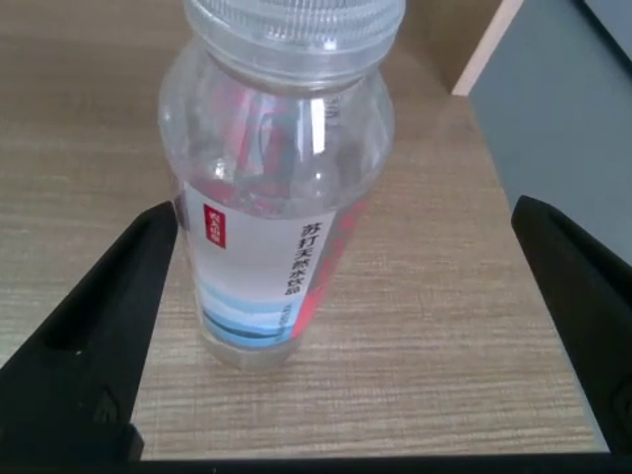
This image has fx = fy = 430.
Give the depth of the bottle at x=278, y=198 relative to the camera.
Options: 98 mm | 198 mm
98 mm
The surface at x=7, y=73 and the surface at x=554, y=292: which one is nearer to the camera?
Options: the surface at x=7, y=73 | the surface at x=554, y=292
the surface at x=554, y=292
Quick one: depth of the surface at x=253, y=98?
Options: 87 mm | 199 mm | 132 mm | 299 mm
87 mm
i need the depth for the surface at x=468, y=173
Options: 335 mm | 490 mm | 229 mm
335 mm
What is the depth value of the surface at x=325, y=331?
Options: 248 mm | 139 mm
248 mm
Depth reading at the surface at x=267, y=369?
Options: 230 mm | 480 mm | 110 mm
230 mm
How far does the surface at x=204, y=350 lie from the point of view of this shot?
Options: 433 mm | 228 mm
228 mm
